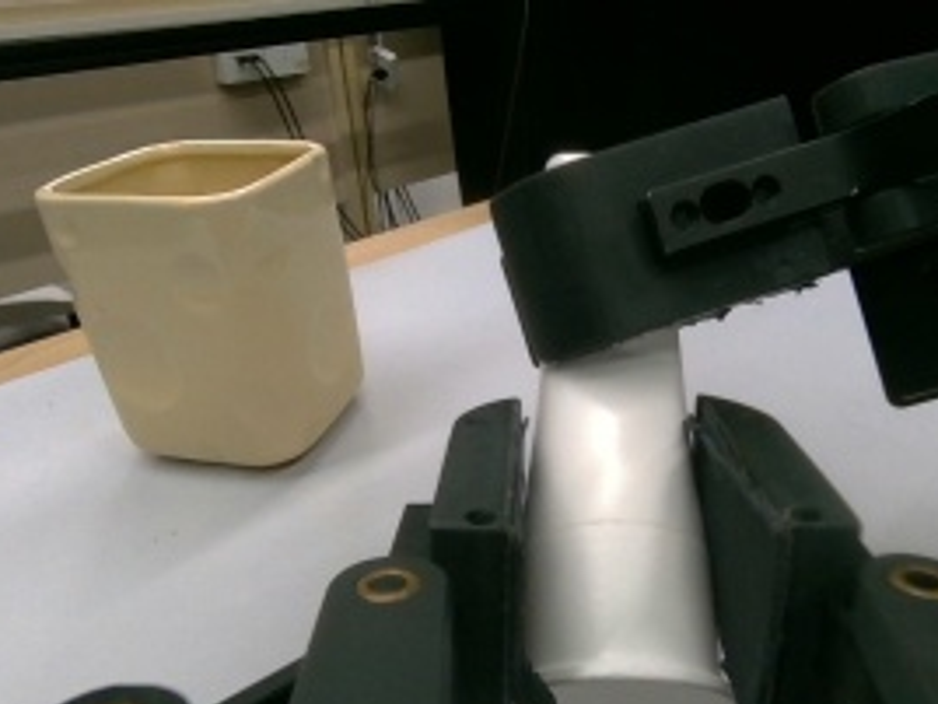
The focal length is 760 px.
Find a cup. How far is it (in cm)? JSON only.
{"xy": [190, 225], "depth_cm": 24.0}
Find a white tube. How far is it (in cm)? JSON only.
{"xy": [624, 649], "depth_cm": 7.3}
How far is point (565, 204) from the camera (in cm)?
10.1
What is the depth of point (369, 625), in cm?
6.1
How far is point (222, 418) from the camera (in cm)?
28.1
